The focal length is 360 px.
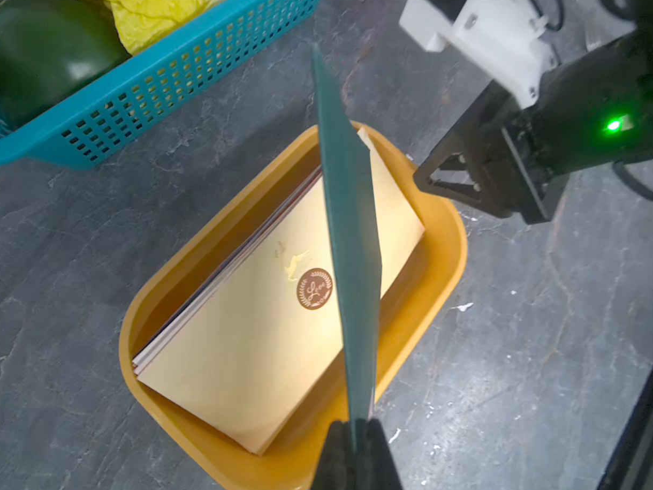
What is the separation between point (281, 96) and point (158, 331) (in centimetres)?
23.4

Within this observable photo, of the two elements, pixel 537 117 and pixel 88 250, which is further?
pixel 88 250

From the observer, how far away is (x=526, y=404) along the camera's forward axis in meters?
0.326

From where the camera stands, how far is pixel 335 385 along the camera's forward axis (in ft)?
0.983

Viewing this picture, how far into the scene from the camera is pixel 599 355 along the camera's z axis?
13.60 inches

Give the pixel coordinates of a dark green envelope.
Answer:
(351,241)

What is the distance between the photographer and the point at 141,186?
1.060ft

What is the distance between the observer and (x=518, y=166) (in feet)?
0.661

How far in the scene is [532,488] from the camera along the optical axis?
31.2 cm

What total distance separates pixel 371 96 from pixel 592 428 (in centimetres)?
37.4

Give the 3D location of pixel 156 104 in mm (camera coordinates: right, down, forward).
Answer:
(-137, -108, 300)

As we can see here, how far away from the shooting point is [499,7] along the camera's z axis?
0.181 meters

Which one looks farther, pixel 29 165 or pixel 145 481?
pixel 29 165

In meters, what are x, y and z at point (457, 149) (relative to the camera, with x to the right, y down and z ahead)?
(0.091, -0.062, 0.239)

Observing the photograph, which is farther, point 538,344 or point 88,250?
point 538,344

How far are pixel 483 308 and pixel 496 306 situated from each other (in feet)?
0.046

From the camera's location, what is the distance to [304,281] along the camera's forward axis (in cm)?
27.1

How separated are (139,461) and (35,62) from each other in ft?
0.871

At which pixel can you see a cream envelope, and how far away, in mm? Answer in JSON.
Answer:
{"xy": [253, 340], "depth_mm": 257}
